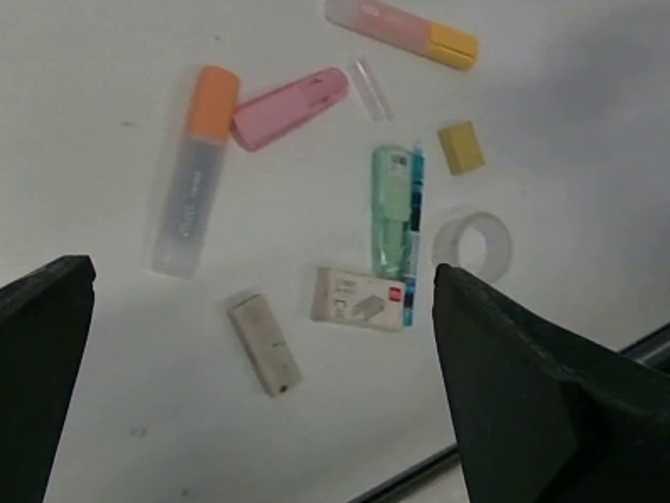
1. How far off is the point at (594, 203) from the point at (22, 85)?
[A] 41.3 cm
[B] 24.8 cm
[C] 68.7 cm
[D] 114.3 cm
[A]
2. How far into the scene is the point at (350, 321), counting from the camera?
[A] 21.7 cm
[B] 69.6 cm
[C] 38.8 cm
[C]
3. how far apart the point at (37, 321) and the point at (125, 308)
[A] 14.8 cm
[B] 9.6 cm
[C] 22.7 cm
[C]
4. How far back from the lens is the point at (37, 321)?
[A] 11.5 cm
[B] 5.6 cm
[A]
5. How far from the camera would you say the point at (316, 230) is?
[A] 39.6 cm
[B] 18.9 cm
[A]
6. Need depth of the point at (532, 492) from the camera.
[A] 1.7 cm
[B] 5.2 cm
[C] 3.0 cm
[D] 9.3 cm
[D]
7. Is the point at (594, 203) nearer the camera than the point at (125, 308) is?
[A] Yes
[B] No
[B]
